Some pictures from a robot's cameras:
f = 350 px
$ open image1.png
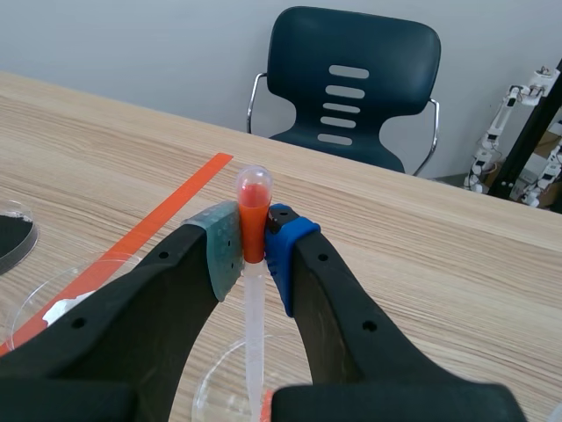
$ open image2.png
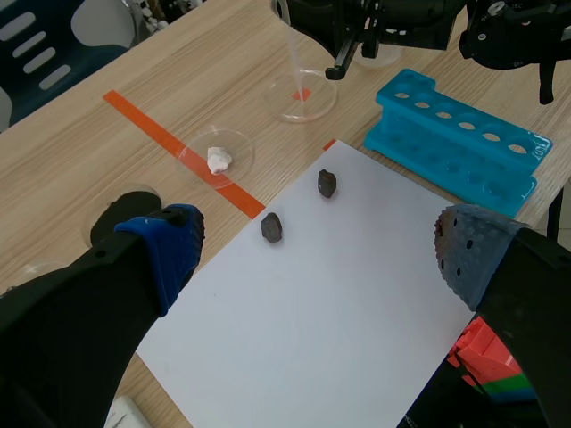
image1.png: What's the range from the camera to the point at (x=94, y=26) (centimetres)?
~86.6 cm

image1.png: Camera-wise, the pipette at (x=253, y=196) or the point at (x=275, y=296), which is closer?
the pipette at (x=253, y=196)

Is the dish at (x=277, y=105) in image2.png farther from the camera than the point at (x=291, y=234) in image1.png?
yes

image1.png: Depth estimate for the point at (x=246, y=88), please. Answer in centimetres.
~106.8 cm

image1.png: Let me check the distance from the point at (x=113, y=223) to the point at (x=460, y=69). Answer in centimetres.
~139.2 cm

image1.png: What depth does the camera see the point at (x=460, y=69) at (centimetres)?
~128.9 cm

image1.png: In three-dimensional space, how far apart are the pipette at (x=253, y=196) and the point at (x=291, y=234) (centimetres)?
~2.0 cm

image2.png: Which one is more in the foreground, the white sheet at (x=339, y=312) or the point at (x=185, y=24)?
the white sheet at (x=339, y=312)

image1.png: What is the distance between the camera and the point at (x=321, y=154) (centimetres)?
~42.9 cm

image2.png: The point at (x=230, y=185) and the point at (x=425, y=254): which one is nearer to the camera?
the point at (x=425, y=254)

